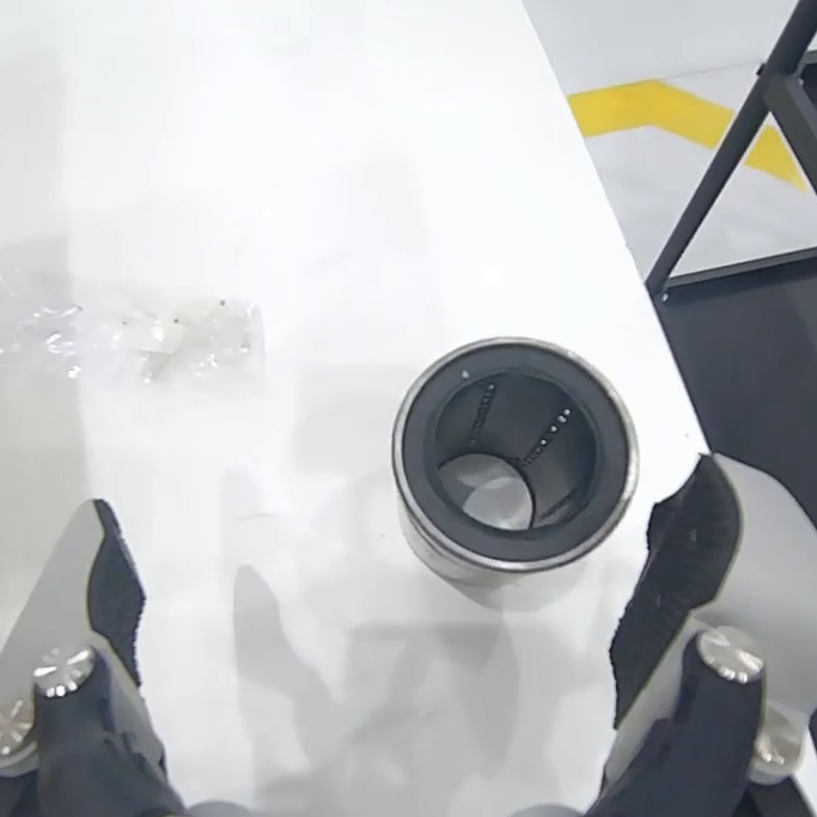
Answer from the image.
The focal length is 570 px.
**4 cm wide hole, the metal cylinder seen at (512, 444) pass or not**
no

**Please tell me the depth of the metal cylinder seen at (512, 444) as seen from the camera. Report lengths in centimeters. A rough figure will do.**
17 cm

